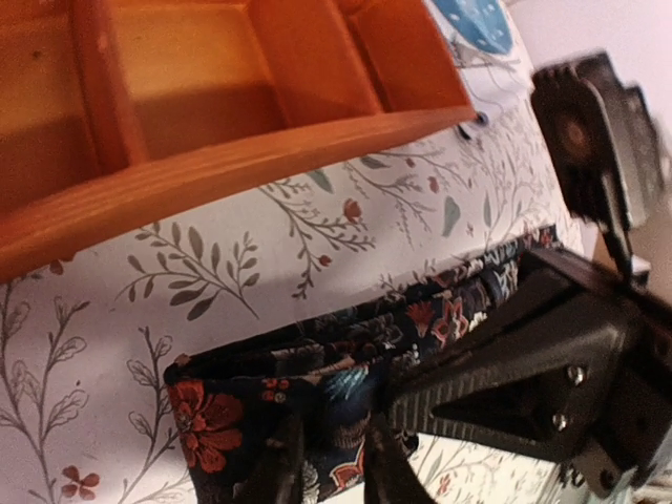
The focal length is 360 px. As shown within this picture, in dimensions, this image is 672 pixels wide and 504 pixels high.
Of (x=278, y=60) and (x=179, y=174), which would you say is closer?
(x=179, y=174)

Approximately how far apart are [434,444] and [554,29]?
70.5 centimetres

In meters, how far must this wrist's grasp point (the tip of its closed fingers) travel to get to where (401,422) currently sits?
0.03

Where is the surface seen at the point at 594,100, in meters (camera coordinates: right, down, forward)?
(0.067, -0.037, 0.069)

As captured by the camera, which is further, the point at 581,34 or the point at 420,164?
the point at 581,34

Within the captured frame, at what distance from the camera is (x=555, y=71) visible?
0.08 m

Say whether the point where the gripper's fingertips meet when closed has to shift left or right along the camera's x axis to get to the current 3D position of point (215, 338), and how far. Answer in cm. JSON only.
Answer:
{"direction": "left", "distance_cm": 4.2}

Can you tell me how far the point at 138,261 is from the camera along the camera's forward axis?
10.7 centimetres

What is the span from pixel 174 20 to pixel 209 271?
0.348 ft

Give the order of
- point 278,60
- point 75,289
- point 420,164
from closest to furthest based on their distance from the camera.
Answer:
point 75,289, point 278,60, point 420,164

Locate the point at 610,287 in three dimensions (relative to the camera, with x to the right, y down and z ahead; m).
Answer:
(0.101, 0.014, 0.102)

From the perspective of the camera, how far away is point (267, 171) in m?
0.11

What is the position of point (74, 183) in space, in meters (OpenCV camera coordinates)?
(-0.083, -0.020, 0.093)

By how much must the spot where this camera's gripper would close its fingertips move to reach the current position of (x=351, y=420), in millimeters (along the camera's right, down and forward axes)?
(5, -1, 3)

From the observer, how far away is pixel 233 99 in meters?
0.13

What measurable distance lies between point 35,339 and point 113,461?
0.05m

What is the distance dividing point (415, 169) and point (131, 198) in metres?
0.18

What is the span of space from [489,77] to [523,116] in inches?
3.82

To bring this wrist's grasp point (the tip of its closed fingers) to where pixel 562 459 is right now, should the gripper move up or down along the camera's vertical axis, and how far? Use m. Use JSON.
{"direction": "down", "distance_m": 0.029}

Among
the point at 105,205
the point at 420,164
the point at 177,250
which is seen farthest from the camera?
the point at 420,164

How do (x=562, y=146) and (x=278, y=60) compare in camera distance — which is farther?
(x=278, y=60)

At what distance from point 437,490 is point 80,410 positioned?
20.9cm

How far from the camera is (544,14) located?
1.641 feet

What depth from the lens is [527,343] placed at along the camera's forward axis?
0.10 metres

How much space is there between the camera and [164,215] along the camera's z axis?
0.11m

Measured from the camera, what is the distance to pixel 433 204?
0.717 ft

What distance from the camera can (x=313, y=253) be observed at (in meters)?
0.15
